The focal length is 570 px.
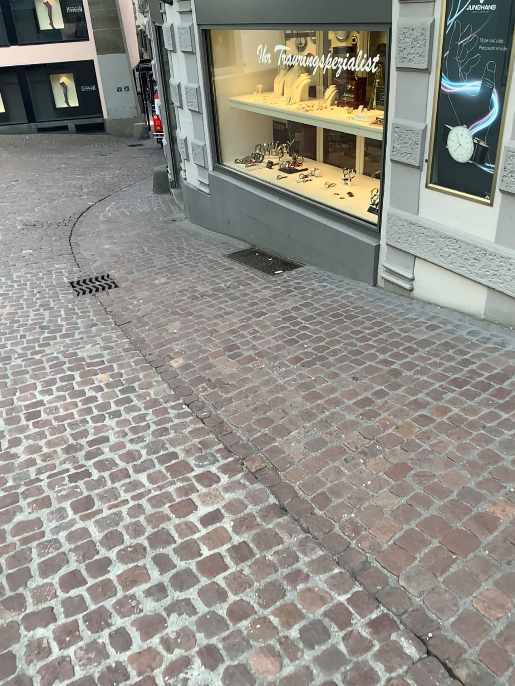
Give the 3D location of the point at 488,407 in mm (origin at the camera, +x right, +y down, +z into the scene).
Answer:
(1049, 325, 2594)

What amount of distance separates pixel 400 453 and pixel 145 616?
1206 mm

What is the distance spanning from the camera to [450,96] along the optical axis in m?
3.18

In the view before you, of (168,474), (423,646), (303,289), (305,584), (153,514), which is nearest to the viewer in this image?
(423,646)

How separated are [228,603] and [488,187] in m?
2.50

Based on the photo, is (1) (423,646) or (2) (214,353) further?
(2) (214,353)

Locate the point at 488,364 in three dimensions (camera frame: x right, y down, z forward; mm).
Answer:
(1182, 147, 2922)

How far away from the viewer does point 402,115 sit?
3488 mm

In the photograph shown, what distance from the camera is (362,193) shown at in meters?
4.80

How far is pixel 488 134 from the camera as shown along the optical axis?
9.92ft

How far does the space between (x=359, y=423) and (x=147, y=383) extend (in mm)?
1272

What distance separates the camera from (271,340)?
361cm

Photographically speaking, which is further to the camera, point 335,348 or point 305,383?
point 335,348

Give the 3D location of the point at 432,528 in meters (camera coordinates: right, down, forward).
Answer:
(0.62, 0.68, 2.04)

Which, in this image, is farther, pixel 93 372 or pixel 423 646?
pixel 93 372

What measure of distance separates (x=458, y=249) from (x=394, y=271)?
605mm

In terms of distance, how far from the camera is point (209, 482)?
242 centimetres

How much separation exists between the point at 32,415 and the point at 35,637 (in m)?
1.45

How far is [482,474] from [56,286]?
3911mm

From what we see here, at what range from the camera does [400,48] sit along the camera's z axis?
3.32 m

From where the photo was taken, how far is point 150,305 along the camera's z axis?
4.42 meters

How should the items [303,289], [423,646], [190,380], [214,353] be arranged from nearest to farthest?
[423,646]
[190,380]
[214,353]
[303,289]

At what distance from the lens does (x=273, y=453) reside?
2.58 meters
